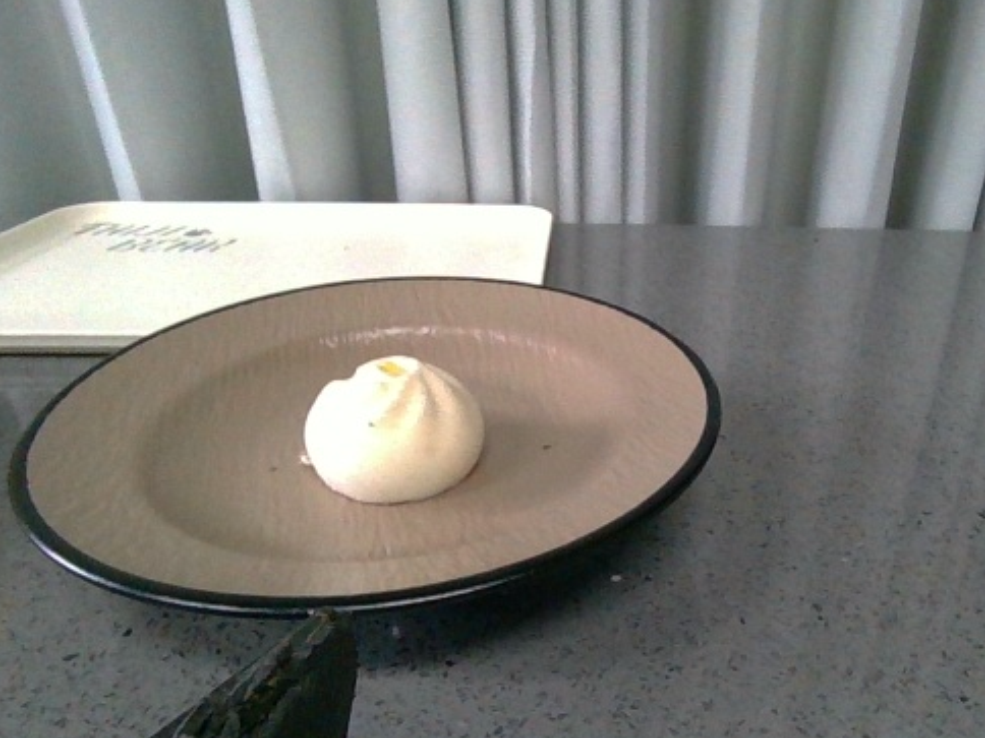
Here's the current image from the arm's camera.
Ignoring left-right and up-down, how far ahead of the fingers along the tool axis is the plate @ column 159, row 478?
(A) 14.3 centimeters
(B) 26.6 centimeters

A

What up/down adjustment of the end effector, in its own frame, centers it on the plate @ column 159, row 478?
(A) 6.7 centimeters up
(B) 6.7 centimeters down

B

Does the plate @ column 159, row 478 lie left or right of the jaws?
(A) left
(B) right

A

